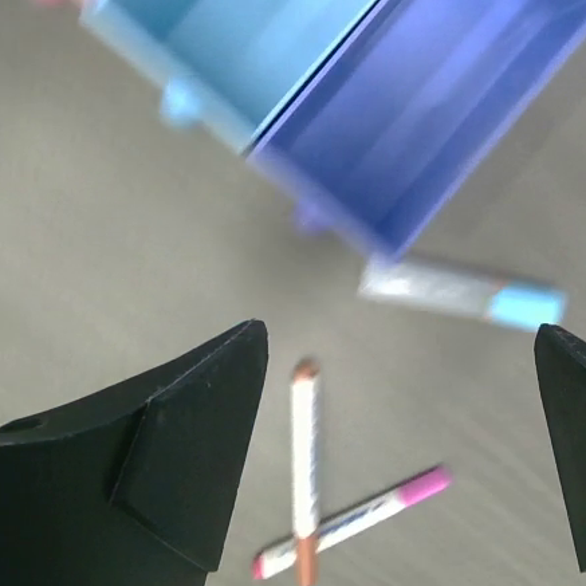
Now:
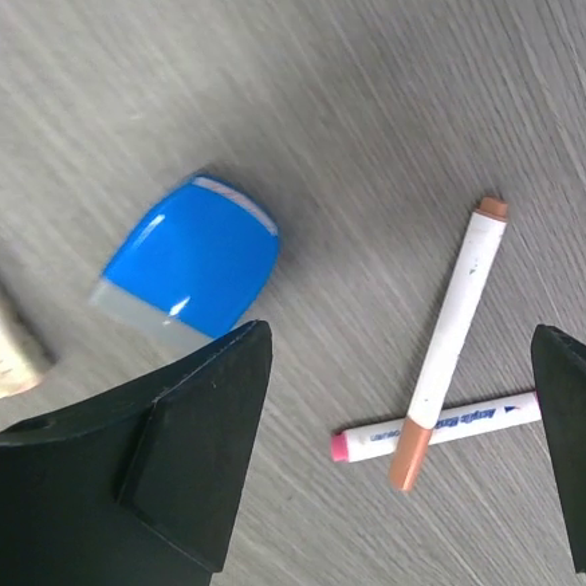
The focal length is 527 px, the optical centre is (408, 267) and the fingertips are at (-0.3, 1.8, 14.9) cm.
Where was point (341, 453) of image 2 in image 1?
[259, 573]
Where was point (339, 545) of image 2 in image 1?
out of view
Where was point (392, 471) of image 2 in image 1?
[297, 575]
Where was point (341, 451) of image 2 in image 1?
[259, 571]
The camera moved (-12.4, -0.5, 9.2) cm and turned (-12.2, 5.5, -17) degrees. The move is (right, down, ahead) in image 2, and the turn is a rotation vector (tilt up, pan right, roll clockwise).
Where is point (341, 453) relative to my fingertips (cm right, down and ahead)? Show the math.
Same point in image 1: (259, 573)
Lens distortion: small
Corrected for the turn = (259, 573) rotated by (12.2, -5.5, 17) degrees = (154, 388)
Disparity in x = 154 - 341 = -187 px
Pixels from centre = 154 - 408 = -254 px
Depth = (focal length * move right - pixels from centre * move ahead) / disparity = (527 * (-12.4) - (-254) * 9.2) / (-187) = (-6534.8 - (-2336.8)) / (-187) = -4198 / (-187) = 22.4 cm
Right of the camera = (x - centre x) * depth / focal length = (341 - 408) * 22.4 / 527 = -2.8 cm
Down from the camera = (y - centre y) * depth / focal length = (453 - 267) * 22.4 / 527 = 7.9 cm
From the fingertips = (right, down, depth) - fingertips = (-2.8, 7.9, 22.4) - (-0.3, 1.8, 14.9) = (-2.5, 6.1, 7.5) cm
Would the fingertips close on that exact spot? no
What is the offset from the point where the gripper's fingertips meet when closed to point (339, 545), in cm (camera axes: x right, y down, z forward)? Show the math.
Same point in image 1: out of view, so can't triangulate
Depth by eye: about 25.5 cm
Right of the camera: about -3.3 cm
Down from the camera: about 13.6 cm
From the fingertips = (right, down, depth) - fingertips = (-3.3, 13.6, 25.5) - (-0.3, 1.8, 14.9) = (-3.0, 11.8, 10.6) cm
Would the fingertips close on that exact spot? no
